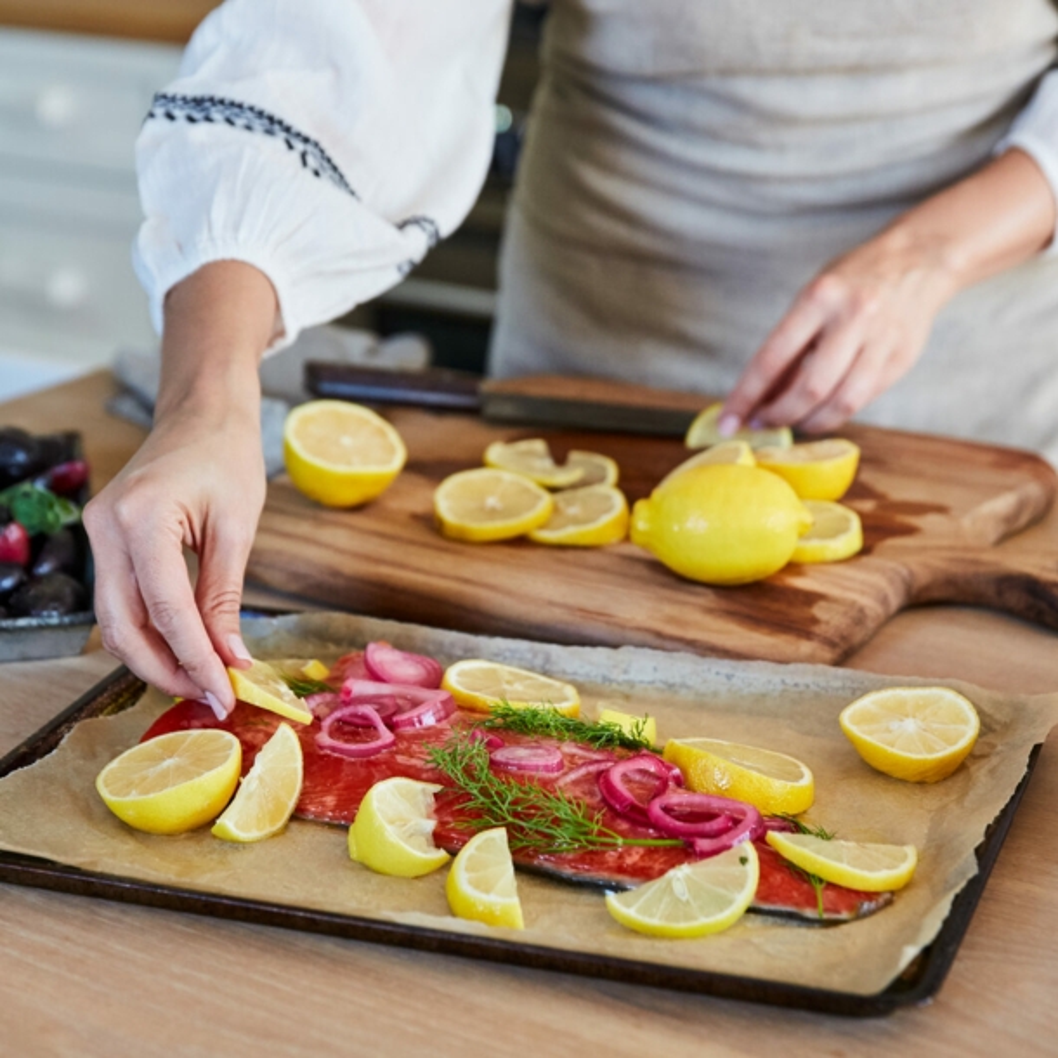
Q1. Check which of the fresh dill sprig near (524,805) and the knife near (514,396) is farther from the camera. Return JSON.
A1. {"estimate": "knife"}

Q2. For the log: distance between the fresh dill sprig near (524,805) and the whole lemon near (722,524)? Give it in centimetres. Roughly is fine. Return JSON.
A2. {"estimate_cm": 23}

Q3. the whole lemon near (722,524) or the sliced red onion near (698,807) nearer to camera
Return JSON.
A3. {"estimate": "sliced red onion"}

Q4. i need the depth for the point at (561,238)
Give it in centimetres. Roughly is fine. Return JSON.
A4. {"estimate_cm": 138}

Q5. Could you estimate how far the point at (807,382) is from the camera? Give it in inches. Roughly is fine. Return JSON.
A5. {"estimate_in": 44}

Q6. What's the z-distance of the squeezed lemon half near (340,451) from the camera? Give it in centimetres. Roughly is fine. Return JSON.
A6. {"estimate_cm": 112}

